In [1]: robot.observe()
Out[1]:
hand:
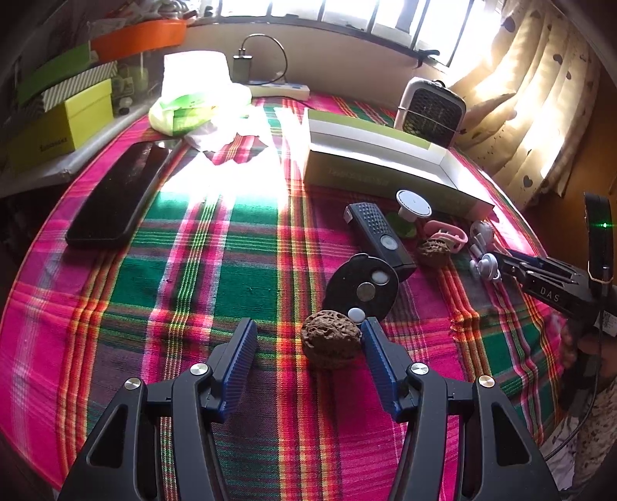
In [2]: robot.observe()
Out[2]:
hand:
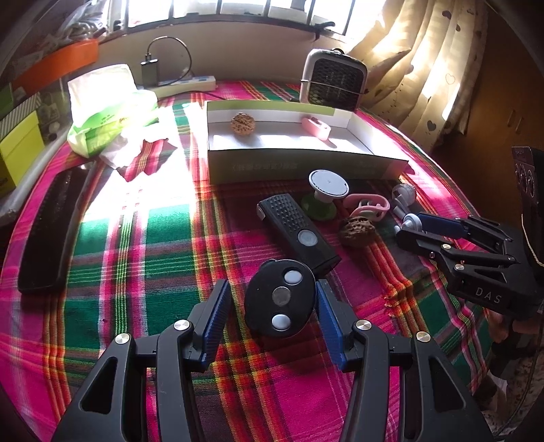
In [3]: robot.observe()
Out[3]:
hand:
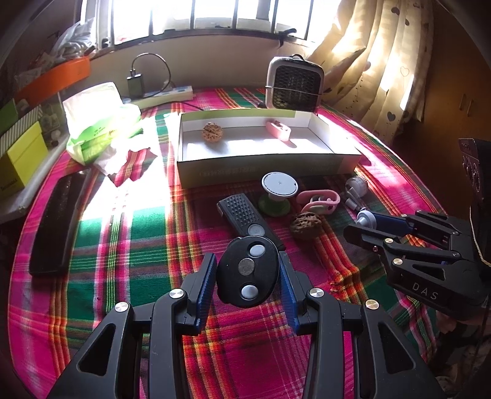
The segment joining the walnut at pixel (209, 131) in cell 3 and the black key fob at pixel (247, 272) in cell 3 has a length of 8.3 inches.
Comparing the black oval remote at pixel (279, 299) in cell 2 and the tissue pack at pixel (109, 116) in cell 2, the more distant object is the tissue pack.
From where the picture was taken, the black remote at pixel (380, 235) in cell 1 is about 6.3 inches away.
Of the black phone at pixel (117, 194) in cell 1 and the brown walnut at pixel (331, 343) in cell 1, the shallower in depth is the brown walnut.
